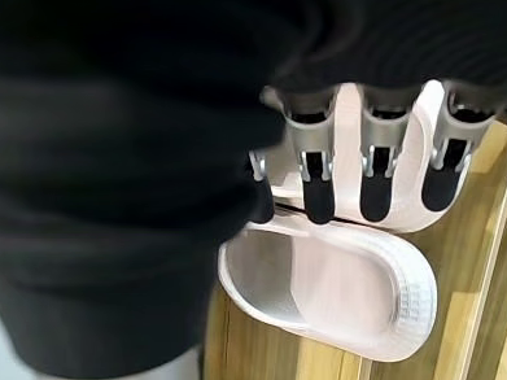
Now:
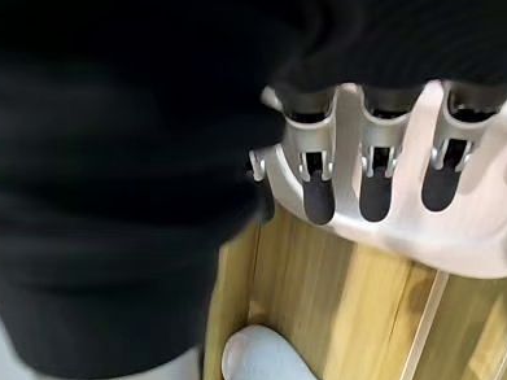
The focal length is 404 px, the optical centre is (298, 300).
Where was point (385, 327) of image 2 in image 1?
out of view
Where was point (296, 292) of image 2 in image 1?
[259, 374]
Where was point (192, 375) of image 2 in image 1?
on the gripper
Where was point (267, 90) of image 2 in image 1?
on the gripper
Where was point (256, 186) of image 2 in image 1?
on the gripper
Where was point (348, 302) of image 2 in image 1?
out of view
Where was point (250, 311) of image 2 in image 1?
out of view
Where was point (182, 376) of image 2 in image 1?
on the gripper
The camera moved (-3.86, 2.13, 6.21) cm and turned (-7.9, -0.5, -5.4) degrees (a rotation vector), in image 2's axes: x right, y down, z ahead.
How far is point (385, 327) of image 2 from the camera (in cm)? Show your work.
Same point in image 1: out of view, so can't triangulate
Estimated depth: about 29.1 cm
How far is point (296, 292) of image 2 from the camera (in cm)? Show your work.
Same point in image 1: (259, 374)
Lens distortion: small
Corrected for the turn = (259, 374) rotated by (7.9, 0.5, 5.4) degrees = (259, 314)
Shift in x = 259 - 296 = -37 px
Pixels from centre = 259 - 298 = -39 px
Depth = (focal length * move right - pixels from centre * move ahead) / shift = (404 * (-3.86) - (-39) * 6.21) / (-37) = (-1559.44 - (-242.19)) / (-37) = -1317.25 / (-37) = 35.6 cm
